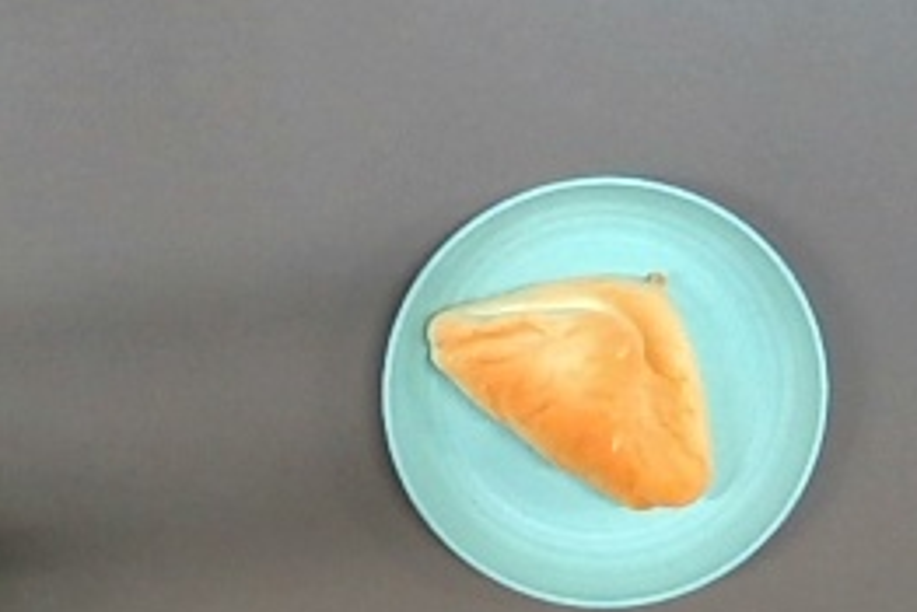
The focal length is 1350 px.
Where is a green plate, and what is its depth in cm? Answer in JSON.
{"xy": [551, 540], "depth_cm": 63.1}
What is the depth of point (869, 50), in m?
0.603
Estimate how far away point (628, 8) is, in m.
0.601
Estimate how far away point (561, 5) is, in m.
0.602
